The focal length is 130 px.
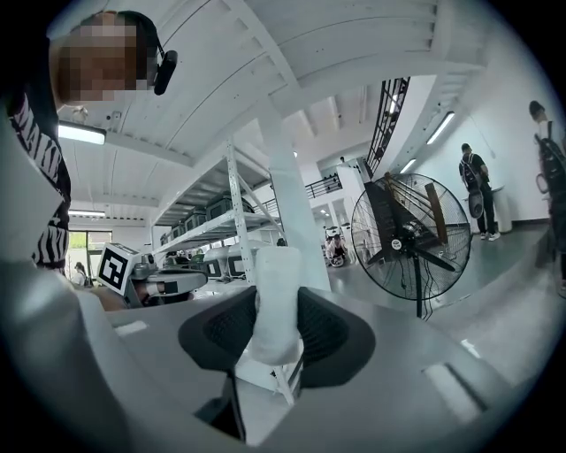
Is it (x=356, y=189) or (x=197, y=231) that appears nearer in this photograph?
(x=197, y=231)

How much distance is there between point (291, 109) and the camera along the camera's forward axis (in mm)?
1215

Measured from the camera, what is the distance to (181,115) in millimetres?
1087

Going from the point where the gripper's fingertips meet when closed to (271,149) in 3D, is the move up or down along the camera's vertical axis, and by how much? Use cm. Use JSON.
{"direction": "up", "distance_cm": 74.2}

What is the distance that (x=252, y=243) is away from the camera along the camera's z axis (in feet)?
2.800

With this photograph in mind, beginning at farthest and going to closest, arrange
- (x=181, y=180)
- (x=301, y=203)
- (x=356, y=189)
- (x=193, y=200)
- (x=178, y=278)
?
(x=356, y=189), (x=181, y=180), (x=193, y=200), (x=301, y=203), (x=178, y=278)

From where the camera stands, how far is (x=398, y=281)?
71.2 cm

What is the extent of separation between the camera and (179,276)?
183 millimetres

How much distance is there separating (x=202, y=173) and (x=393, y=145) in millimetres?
3830

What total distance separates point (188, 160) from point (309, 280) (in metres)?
2.397

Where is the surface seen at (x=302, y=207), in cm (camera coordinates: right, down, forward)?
(15.6, -12.6, 101.8)

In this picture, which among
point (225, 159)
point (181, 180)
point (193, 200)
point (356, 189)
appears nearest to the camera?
point (225, 159)

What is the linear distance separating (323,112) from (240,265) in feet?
19.526

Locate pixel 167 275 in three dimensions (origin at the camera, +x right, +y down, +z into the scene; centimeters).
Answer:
(-19.4, 8.8, 17.8)

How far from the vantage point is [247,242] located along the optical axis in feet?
2.246

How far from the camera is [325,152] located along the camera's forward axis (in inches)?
214.04

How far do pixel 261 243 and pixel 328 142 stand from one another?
6218mm

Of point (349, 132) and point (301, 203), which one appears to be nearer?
point (301, 203)

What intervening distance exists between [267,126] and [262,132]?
7.6 cm

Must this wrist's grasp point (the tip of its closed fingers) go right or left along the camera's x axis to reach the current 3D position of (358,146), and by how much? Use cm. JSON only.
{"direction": "right", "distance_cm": 332.1}

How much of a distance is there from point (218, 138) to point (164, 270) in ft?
6.331

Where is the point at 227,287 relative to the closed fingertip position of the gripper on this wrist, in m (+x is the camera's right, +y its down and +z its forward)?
(-0.313, 0.328, 0.613)

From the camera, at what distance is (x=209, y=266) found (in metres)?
1.020

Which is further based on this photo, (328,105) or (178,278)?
(328,105)

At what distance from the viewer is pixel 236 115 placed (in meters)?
1.365

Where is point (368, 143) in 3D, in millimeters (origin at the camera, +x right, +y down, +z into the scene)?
(3735, -3454, 4673)

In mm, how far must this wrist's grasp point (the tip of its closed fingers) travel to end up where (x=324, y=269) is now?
1002
